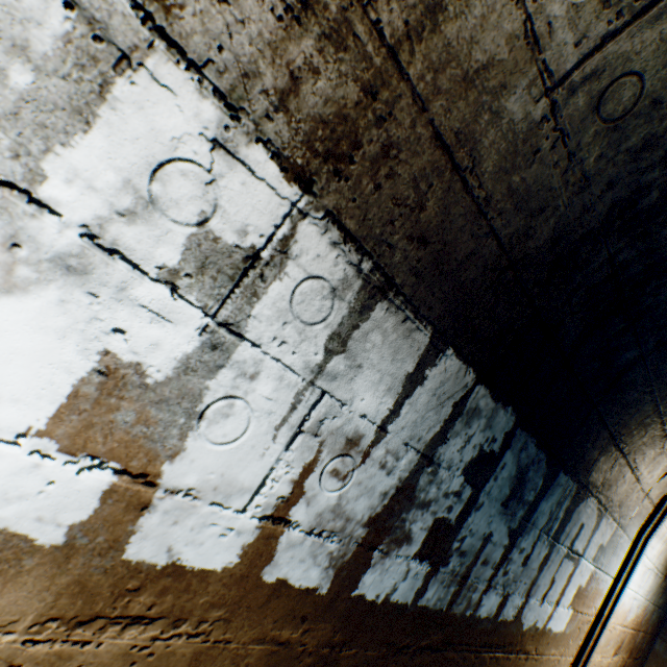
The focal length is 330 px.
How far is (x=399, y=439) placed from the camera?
3.34ft

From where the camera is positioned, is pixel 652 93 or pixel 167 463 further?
pixel 652 93

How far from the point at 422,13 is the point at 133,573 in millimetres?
1319

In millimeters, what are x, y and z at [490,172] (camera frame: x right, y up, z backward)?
(432, 443, -918)

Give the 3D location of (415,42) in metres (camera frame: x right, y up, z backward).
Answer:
(0.18, 0.63, -0.72)

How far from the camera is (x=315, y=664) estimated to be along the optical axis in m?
1.05

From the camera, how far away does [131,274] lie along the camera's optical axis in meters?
0.57

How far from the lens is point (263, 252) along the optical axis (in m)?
0.68

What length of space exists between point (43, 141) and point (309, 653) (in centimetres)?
141

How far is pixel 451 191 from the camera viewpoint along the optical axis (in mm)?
888

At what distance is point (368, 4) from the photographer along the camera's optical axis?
0.66 metres

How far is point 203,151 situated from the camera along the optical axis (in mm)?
589

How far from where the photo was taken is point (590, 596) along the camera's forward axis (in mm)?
2459

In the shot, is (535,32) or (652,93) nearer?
(535,32)

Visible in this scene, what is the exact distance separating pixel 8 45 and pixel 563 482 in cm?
238

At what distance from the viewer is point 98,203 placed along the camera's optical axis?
0.53m

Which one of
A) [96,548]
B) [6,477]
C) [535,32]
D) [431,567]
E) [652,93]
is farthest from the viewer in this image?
[431,567]

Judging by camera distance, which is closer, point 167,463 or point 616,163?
point 167,463

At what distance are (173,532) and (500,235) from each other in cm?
116

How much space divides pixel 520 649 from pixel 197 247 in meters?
2.77

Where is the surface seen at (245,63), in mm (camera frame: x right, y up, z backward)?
(-156, 480, -592)

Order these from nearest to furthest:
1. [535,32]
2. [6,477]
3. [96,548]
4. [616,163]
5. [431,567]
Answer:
[6,477] → [96,548] → [535,32] → [616,163] → [431,567]

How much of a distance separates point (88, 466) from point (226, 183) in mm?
574
